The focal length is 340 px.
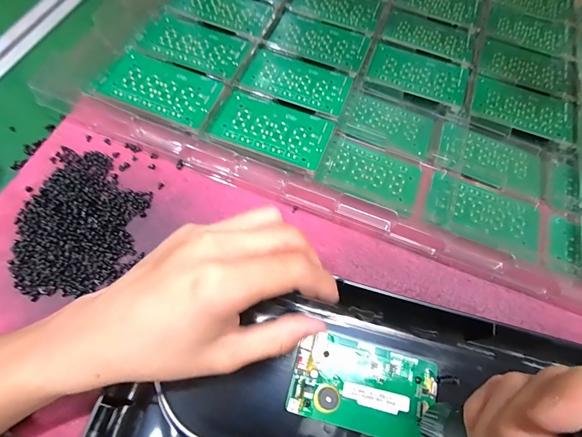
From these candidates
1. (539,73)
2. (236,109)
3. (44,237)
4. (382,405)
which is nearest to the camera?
(382,405)

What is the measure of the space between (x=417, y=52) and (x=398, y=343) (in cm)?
31.8

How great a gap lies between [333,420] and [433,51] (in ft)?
1.286

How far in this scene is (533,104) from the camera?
37.3cm

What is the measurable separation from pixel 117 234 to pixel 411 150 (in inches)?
11.42

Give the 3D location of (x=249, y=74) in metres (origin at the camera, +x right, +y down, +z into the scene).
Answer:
(-0.043, -0.149, 0.355)

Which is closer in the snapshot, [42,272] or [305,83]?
[42,272]

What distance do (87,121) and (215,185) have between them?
0.467ft

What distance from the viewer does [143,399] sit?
23.8 centimetres

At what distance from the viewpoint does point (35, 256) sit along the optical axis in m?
0.278

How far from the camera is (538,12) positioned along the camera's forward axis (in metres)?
0.445

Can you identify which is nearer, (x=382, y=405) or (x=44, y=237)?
(x=382, y=405)

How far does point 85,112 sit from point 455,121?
0.377 m

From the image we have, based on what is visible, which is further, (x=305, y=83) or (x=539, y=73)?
(x=539, y=73)

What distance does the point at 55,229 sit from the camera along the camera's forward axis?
283 mm

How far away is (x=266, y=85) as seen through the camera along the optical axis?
35.0 cm

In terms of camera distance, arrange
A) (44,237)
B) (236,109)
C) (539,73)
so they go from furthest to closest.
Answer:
(539,73), (236,109), (44,237)

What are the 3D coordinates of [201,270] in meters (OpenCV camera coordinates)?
(-0.041, 0.024, 0.160)

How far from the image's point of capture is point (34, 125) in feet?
1.180

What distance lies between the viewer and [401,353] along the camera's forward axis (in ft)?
0.887

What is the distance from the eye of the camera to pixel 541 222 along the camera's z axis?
0.324 metres

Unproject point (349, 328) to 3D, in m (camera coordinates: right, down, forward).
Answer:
(0.047, 0.088, 0.277)

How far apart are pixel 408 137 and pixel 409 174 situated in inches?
1.83
